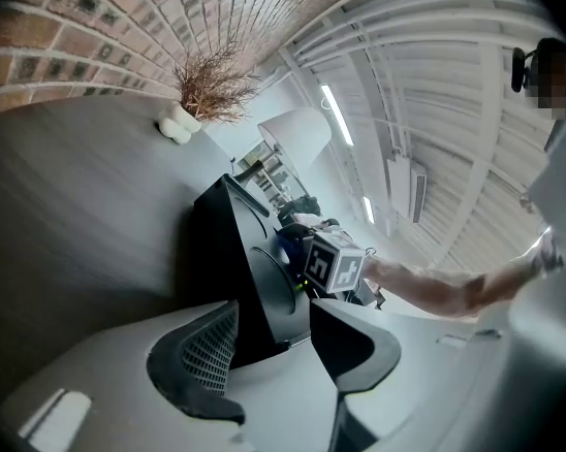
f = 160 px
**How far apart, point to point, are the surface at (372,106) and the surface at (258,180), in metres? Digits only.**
2.66

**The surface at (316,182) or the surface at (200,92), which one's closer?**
surface at (200,92)

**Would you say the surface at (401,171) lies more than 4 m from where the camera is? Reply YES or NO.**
NO.

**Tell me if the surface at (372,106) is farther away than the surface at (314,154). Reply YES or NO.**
YES.

